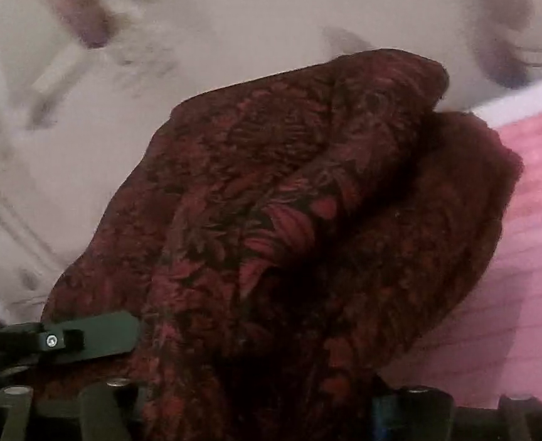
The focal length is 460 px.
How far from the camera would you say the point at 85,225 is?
84.4 centimetres

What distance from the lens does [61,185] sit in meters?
0.801

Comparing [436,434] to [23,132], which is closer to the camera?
[436,434]

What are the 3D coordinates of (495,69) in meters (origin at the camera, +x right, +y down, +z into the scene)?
(0.241, -0.165, 0.444)

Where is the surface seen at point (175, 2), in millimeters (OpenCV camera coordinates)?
(-116, -274, 533)

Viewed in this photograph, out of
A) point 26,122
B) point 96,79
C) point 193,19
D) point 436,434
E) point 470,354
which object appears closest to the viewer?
point 436,434

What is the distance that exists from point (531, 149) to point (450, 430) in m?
0.325

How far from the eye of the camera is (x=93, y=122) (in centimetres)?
69.8

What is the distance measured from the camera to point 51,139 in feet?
2.453

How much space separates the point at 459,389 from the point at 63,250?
855mm

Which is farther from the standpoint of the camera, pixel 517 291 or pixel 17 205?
pixel 17 205

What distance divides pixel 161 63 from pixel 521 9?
17.47 inches

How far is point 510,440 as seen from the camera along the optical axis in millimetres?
66

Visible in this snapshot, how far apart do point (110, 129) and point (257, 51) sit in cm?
28.4

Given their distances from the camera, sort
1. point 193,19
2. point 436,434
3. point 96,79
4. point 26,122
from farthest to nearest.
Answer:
point 26,122
point 96,79
point 193,19
point 436,434

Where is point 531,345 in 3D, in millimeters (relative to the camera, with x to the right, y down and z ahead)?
(126, 58, 194)

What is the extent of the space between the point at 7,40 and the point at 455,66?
67.6cm

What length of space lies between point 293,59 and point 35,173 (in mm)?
544

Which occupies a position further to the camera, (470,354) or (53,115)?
(53,115)

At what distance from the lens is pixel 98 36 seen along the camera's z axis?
0.575 m

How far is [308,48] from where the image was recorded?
0.520 m

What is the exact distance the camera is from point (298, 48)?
0.526 m

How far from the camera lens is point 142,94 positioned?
0.633 meters
